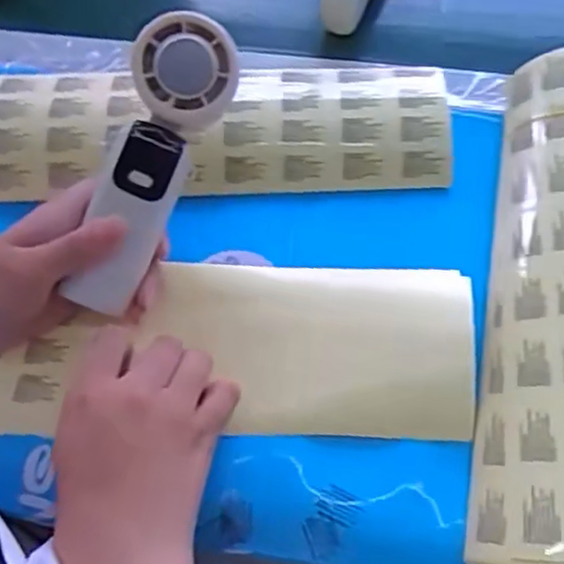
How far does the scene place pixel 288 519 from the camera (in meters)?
0.35

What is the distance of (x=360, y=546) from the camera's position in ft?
1.15

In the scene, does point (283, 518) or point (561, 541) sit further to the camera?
point (283, 518)

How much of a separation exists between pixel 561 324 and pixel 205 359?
18.7 cm

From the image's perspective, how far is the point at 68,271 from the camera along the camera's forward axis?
35.6cm

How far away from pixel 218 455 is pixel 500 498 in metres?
0.15

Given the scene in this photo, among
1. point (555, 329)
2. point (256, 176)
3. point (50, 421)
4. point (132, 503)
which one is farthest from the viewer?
point (256, 176)

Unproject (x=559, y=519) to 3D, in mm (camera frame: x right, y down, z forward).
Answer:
(128, 110, 308)

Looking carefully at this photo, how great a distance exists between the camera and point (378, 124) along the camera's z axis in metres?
0.43

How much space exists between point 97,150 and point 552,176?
284 mm

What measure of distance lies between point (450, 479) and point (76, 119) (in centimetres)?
32.0

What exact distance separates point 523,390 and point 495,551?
0.08 m

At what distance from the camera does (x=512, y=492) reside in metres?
0.33

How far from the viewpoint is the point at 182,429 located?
1.063ft

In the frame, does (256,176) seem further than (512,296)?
Yes

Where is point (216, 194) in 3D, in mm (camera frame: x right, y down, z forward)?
(-42, -57, 435)

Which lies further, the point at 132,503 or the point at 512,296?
the point at 512,296

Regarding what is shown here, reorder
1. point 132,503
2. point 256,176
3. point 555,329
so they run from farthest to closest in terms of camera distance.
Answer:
point 256,176, point 555,329, point 132,503

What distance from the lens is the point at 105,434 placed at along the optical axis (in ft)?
1.00

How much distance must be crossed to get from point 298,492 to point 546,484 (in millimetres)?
124

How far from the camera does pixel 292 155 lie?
0.43 m

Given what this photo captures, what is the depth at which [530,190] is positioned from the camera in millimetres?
394

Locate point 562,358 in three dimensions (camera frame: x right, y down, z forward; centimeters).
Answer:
(14.2, 3.9, 33.8)
